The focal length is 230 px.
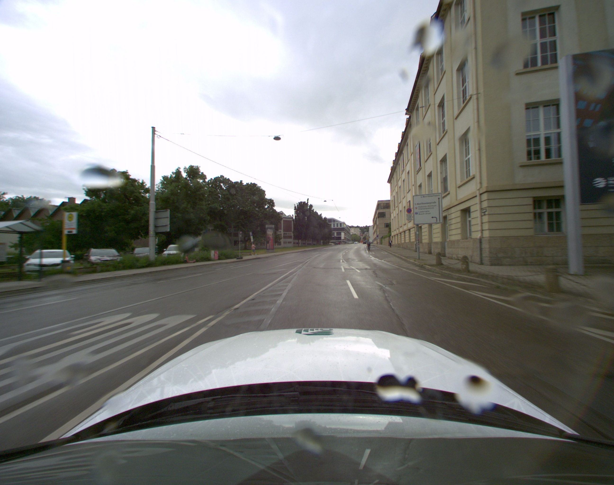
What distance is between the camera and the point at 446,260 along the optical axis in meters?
14.4

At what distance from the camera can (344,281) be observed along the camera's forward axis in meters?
8.86

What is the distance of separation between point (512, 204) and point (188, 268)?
20.4m

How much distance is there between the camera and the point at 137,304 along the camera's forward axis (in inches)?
256

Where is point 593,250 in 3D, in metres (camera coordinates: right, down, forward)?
(13.25, 0.45, 10.79)

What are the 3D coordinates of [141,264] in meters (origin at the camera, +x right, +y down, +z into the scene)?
(-11.94, 1.60, 16.11)

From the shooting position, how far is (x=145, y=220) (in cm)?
2820

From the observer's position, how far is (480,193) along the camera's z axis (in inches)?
493

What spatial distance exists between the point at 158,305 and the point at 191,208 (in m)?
27.0

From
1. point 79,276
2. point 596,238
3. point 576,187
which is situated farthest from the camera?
point 79,276

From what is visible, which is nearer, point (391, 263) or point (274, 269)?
point (274, 269)

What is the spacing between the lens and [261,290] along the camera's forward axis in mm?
7456

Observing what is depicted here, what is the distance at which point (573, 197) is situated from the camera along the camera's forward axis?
8.36 metres

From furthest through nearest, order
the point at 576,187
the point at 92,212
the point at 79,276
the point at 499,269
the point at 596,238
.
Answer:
1. the point at 92,212
2. the point at 79,276
3. the point at 596,238
4. the point at 499,269
5. the point at 576,187

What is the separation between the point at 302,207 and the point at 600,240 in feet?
208

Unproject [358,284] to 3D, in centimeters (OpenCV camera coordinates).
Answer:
(173, 155, 833)

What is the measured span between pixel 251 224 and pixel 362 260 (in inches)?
1512

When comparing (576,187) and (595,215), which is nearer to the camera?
(576,187)

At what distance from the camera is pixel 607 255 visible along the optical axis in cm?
1069

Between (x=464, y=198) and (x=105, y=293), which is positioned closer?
(x=105, y=293)

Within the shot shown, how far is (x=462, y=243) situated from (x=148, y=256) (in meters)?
22.1

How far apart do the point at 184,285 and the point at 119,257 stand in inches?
384

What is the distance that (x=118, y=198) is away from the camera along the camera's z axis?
28273 millimetres
